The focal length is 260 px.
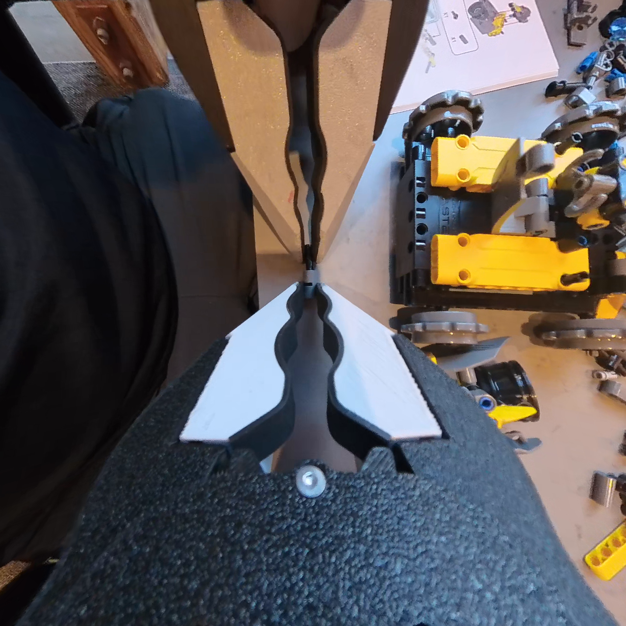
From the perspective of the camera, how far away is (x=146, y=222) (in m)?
0.233

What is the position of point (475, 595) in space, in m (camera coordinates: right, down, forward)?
(0.024, 0.042, 0.039)

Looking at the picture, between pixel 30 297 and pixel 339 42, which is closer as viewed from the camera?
pixel 339 42

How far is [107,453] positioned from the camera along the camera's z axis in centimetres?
21.1

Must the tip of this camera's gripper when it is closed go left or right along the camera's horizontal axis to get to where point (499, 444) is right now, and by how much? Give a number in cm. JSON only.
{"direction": "right", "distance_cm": 4.5}

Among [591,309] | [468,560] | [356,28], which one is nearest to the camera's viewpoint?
[468,560]

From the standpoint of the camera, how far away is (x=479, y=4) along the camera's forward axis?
175 millimetres

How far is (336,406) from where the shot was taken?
72mm

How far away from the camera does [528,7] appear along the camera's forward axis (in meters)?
0.177

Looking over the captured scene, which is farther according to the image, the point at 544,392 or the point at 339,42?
the point at 544,392

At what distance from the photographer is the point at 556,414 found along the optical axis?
0.156 meters

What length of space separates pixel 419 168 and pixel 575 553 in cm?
23.1

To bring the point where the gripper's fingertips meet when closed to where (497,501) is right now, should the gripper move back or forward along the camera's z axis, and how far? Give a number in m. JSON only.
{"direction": "back", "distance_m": 0.100}

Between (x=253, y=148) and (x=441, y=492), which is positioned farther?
(x=253, y=148)

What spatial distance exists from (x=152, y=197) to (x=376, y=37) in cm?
23.5

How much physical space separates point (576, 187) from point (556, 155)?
3.8 cm

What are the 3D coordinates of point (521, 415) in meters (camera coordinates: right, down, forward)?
(0.087, 0.042, 0.109)

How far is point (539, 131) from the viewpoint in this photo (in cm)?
17.2

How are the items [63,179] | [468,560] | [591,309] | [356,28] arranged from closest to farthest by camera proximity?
[468,560] → [356,28] → [591,309] → [63,179]

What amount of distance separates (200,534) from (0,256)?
0.574 ft

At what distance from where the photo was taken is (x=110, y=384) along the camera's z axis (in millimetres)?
187

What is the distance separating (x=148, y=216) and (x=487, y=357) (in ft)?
0.923

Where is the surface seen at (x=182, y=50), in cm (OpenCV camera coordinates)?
(-4.3, -8.7, 8.7)

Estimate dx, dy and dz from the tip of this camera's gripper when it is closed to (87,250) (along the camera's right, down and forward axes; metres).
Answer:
(-0.148, -0.027, 0.020)

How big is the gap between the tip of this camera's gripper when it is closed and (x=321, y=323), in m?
0.021

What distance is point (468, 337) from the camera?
0.122 m

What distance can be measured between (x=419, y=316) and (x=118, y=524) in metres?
0.128
